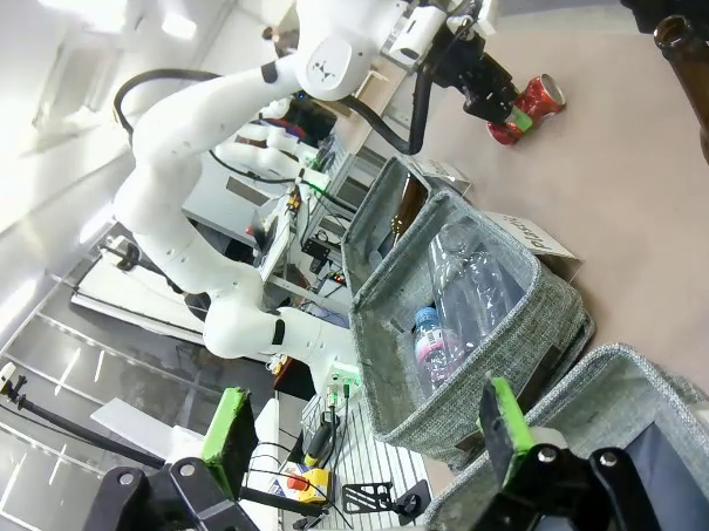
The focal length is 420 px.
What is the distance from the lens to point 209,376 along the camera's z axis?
4.161 metres

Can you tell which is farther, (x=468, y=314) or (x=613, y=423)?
(x=468, y=314)

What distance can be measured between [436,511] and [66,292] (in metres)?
4.488

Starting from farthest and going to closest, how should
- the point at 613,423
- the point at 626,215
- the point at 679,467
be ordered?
the point at 626,215
the point at 613,423
the point at 679,467

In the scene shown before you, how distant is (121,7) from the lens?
260.0 centimetres

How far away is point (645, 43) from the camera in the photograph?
1.295 feet

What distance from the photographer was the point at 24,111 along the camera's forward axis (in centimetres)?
218.3

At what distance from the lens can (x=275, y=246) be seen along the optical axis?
2.601 metres

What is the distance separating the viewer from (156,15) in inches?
123.01

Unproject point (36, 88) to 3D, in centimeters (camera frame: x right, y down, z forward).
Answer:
(-220.8, -125.4, 219.9)

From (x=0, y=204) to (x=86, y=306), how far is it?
158.1 cm

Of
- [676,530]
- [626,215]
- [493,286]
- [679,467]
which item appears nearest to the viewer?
[676,530]

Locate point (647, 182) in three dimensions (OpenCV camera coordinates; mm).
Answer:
(286, -84, 344)

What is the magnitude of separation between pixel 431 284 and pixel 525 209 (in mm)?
174

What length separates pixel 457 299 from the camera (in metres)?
0.558

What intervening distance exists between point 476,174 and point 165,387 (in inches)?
156.49

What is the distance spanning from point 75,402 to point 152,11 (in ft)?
11.644

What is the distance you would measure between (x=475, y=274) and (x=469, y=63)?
279mm

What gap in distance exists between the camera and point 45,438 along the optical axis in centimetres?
260.2

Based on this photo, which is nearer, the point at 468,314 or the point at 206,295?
the point at 468,314

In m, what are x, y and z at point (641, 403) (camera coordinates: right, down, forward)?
(0.214, 0.101, 0.255)

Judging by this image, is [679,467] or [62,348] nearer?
[679,467]

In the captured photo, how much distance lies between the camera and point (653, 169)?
0.341 m
